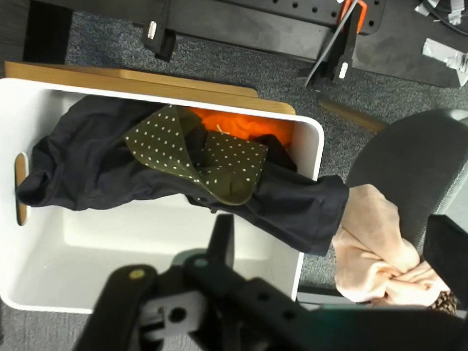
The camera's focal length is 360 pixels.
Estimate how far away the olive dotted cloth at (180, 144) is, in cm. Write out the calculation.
Physical size ≈ 17.2 cm
Edge pixels: (137, 124), (258, 182)
Size in pixels = √((258 - 137)² + (182 - 124)²) = 134 px
Depth = focal length × physical size / size in pixels = 360 × 17.2 / 134 = 46.2 cm
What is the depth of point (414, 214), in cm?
54.1
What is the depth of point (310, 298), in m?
1.361
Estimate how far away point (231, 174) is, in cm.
44.6
